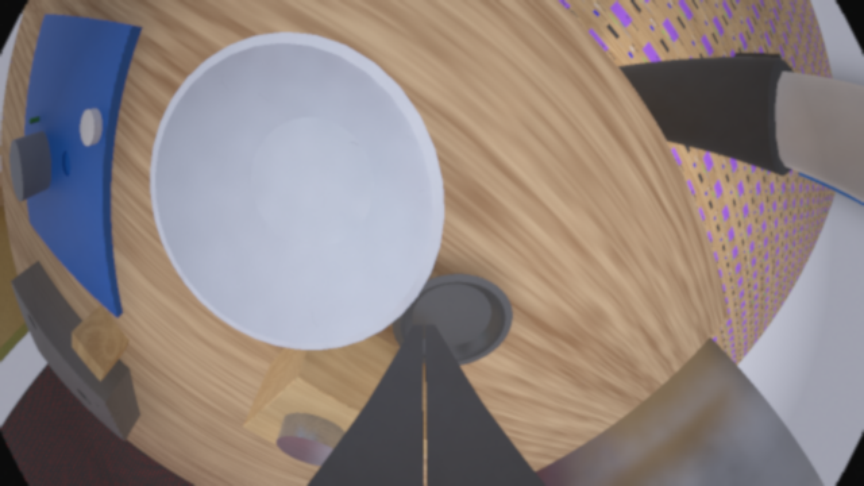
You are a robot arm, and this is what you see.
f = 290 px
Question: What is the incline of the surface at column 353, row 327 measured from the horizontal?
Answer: around 82 deg

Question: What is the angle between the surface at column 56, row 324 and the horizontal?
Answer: around 90 deg

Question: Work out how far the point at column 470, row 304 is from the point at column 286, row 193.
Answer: around 3.8 inches

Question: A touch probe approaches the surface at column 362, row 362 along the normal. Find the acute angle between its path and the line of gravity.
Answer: around 90 deg

